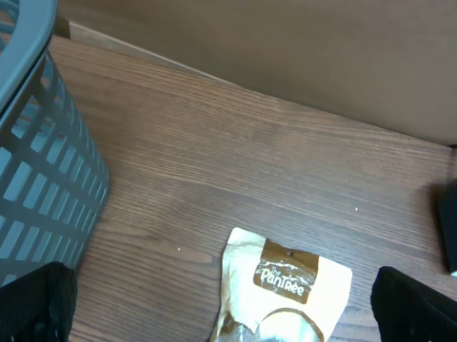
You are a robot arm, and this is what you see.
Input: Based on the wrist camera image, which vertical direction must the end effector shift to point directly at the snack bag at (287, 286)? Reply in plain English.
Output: Down, as the camera sees it.
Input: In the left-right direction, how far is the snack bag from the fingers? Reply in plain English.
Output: For the snack bag: 77 mm to the right.
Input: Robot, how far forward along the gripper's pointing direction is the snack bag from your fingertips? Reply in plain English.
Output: I'd say 191 mm.
